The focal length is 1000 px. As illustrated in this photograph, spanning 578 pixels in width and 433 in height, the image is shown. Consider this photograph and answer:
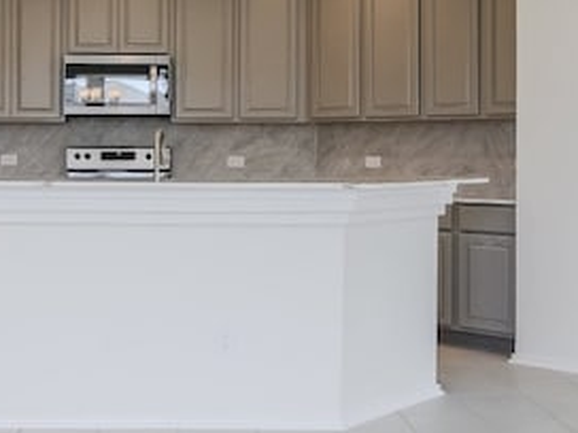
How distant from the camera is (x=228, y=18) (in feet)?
21.9

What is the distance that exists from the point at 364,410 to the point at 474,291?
5.87 ft

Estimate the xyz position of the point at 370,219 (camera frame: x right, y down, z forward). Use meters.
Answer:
(0.33, 0.01, 4.22)

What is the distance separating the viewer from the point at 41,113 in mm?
6539

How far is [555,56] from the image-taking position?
5313mm

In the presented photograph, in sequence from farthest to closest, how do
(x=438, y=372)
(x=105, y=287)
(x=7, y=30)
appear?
(x=7, y=30) > (x=438, y=372) > (x=105, y=287)

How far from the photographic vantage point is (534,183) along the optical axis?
541 centimetres

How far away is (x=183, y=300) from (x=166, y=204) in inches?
15.5

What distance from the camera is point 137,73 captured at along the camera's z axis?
6.60 metres

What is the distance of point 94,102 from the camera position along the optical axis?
6539 millimetres

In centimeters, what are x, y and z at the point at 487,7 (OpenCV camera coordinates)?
(116, -123, 594)

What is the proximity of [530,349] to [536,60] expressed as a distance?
152 centimetres

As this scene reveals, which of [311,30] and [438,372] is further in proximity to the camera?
[311,30]

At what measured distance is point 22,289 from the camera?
393cm

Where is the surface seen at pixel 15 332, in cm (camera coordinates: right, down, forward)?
(-109, 47, 394)

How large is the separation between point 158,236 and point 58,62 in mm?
2949

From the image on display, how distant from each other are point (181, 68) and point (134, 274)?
9.70 feet

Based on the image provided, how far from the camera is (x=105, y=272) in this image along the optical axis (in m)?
3.96

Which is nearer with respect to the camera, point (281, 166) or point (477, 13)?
point (477, 13)

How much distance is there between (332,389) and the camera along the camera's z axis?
4.10 metres

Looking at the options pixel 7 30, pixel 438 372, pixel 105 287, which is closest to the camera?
pixel 105 287

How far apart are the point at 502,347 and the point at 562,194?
3.37ft

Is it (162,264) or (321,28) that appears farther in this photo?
(321,28)
